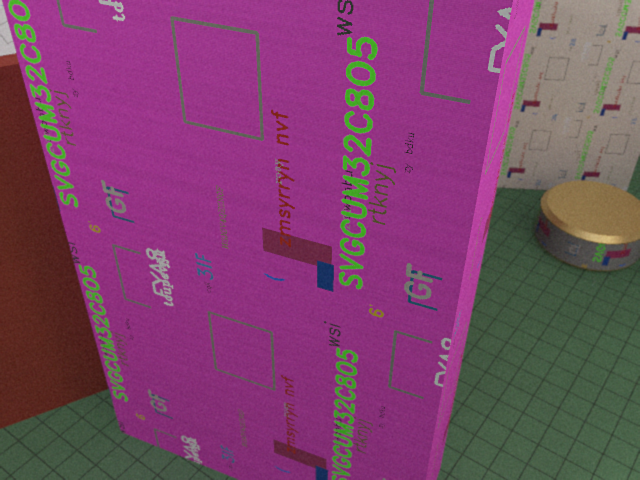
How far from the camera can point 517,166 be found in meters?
0.61

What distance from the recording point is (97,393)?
1.421ft

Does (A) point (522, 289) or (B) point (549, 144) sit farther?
(B) point (549, 144)

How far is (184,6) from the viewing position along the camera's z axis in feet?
0.72

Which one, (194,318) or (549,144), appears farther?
(549,144)

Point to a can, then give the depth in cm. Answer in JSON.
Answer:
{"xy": [590, 225], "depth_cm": 52.2}

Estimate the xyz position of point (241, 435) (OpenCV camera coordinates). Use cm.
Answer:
(-4.1, 10.3, 35.7)

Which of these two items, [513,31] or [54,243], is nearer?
[513,31]

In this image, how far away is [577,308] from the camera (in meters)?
0.50

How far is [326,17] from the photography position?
0.666 feet

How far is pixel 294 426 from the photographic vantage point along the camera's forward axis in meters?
0.33

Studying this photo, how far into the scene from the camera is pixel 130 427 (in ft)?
1.32

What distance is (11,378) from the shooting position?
0.39m

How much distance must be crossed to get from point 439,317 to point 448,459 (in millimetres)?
178

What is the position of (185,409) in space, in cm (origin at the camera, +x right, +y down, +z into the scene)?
(-7.2, 9.1, 36.4)

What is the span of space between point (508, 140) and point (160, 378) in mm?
380

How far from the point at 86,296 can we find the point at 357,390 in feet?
0.48

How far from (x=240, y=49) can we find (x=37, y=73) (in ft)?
0.31
